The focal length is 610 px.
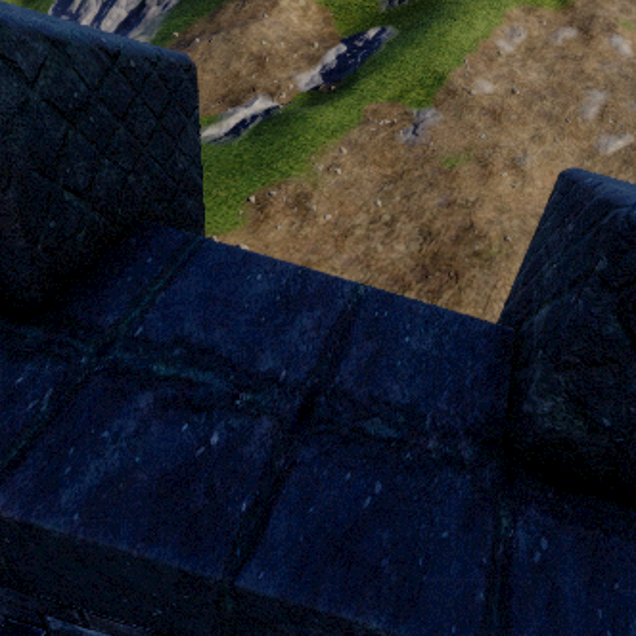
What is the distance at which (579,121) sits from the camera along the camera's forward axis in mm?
24529

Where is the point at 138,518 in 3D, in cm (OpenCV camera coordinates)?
(-47, 54, 175)

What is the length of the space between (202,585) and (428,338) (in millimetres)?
1163

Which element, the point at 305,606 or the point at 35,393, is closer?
the point at 305,606

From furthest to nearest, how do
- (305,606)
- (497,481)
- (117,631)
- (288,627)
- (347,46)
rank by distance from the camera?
(347,46) > (117,631) > (497,481) > (288,627) > (305,606)

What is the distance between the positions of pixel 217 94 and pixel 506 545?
30.1 metres

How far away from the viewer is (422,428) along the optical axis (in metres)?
2.04

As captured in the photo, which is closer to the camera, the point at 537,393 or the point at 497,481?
the point at 537,393

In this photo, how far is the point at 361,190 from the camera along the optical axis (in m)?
22.6

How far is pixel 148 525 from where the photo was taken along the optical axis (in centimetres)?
174

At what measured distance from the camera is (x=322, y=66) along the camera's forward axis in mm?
29370

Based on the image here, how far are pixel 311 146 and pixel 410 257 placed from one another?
6.73 meters

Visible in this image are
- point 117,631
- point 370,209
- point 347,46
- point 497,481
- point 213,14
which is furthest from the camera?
point 213,14

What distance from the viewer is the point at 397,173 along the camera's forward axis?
23.1 metres

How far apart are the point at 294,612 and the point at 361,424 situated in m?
0.61

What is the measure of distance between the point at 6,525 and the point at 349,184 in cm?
2184

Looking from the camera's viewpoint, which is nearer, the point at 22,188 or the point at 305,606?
the point at 305,606

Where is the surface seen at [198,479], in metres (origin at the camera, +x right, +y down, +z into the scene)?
(-0.33, 0.47, 1.85)

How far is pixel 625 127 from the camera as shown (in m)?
24.2

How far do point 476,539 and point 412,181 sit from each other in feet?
72.0

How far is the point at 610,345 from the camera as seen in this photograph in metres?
1.53

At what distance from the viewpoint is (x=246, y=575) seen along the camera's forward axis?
1.65 metres

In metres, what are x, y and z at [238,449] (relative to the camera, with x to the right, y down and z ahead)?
(-0.23, 0.40, 1.93)
